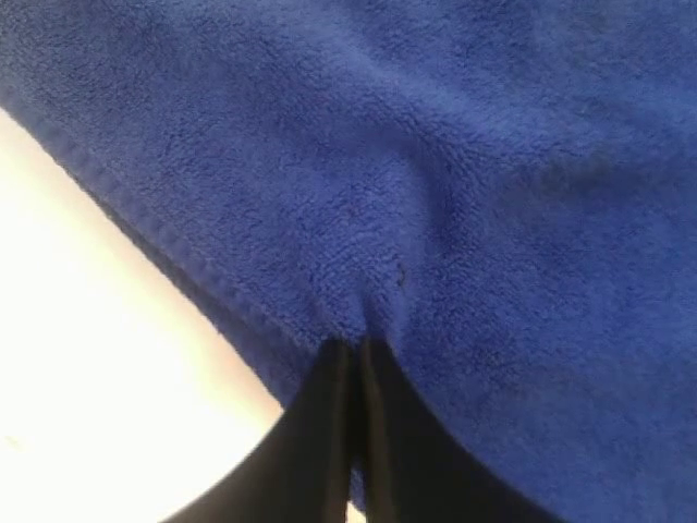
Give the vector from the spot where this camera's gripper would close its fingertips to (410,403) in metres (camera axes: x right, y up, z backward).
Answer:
(0.009, 0.004, 0.031)

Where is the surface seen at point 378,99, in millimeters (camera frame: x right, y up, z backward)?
(7, 32, -123)

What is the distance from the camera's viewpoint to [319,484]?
0.07 m

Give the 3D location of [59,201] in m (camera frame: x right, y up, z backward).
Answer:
(-0.075, 0.009, -0.141)

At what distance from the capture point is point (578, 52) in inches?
5.02

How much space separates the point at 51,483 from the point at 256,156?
0.338ft

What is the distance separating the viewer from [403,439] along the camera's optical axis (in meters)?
0.08

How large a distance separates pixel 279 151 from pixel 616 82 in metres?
0.08

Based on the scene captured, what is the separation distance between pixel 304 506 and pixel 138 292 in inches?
3.68

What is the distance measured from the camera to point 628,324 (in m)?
0.12

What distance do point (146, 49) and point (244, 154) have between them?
0.114 ft

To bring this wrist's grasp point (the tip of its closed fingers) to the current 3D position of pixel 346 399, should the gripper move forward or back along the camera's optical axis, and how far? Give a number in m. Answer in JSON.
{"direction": "back", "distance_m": 0.027}

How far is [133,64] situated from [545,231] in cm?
10.7

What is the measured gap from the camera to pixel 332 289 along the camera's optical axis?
121mm

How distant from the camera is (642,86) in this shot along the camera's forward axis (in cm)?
12.7

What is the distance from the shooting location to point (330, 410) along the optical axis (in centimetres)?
8.6

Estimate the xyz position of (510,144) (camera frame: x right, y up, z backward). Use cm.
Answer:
(3.7, 2.1, -12.2)

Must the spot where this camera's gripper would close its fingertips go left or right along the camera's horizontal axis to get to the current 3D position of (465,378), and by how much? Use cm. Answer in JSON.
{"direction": "right", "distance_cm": 2.6}

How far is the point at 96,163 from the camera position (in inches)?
5.19

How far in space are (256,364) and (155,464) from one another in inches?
1.71

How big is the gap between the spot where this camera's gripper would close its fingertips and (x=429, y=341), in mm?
19

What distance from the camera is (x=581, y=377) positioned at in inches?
4.83
